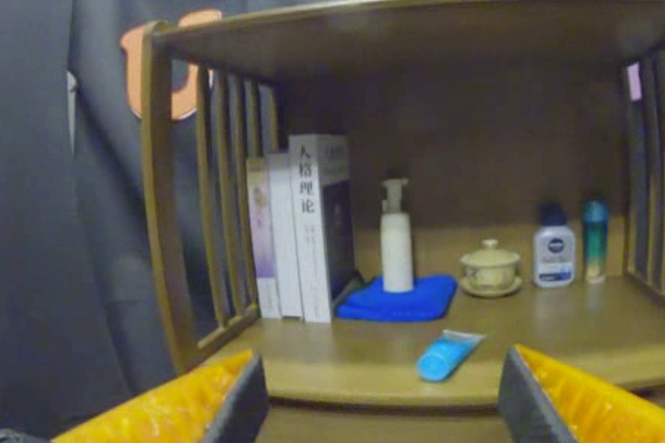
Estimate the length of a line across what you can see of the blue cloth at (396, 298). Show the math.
Actual size ≈ 14.1 cm
Opposite edges: (346, 298), (452, 298)
Size in pixels = 452 − 346 = 106 px
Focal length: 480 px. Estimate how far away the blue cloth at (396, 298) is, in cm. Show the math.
Depth = focal length × actual size ÷ size in pixels = 480 × 14.1 ÷ 106 = 63.8 cm
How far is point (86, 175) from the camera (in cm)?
108.2
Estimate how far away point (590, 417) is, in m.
0.097
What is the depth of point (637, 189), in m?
0.630
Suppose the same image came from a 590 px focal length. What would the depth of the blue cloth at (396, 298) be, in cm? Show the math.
Depth = focal length × actual size ÷ size in pixels = 590 × 14.1 ÷ 106 = 78.5 cm
